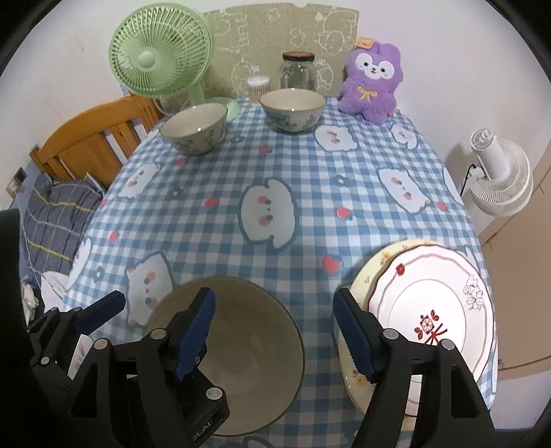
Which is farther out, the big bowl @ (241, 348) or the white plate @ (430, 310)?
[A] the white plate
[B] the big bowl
[A]

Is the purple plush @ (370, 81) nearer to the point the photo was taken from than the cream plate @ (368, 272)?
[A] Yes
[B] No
[B]

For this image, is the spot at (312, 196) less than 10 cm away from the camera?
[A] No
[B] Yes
[A]

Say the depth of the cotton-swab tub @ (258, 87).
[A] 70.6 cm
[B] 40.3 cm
[B]

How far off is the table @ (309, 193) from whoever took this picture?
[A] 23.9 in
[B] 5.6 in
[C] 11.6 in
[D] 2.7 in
[C]

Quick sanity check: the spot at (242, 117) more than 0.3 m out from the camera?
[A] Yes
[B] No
[A]

